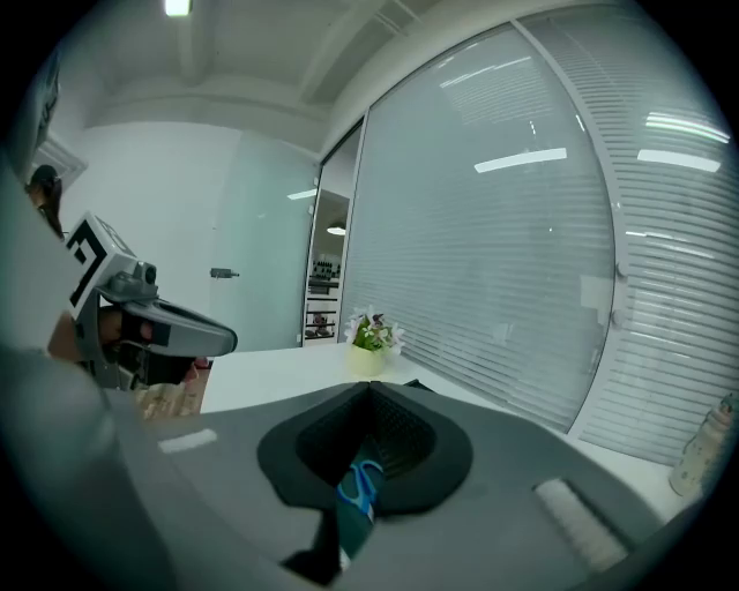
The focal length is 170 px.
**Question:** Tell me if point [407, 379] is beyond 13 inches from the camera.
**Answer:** Yes

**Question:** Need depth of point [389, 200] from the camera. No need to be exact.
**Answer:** About 30 inches

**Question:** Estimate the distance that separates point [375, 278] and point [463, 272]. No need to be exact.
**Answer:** About 17 inches

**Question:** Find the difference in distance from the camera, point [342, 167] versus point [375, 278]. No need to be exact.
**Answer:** About 40 inches

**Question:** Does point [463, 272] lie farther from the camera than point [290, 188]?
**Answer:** No

